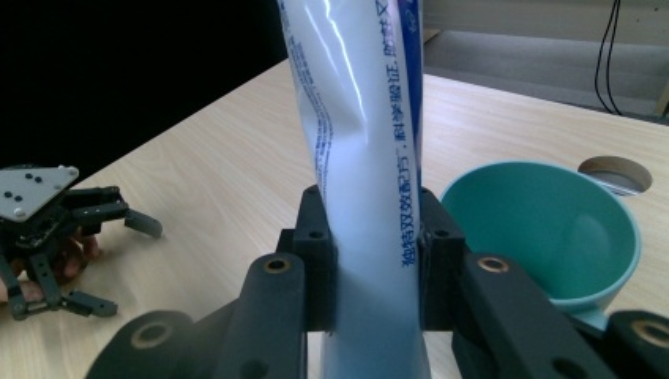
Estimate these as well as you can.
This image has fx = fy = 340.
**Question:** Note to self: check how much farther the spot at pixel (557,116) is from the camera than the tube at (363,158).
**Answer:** 28.7 centimetres

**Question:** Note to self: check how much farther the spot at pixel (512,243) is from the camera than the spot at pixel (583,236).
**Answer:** 3.5 centimetres

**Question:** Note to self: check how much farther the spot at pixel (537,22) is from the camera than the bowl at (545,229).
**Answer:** 108.4 centimetres

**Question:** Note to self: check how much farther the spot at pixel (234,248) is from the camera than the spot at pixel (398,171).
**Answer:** 27.1 centimetres

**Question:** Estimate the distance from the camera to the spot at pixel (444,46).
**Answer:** 186.0 centimetres

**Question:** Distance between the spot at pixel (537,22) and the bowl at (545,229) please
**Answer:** 141.9 centimetres

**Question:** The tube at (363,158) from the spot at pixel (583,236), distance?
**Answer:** 17.4 centimetres

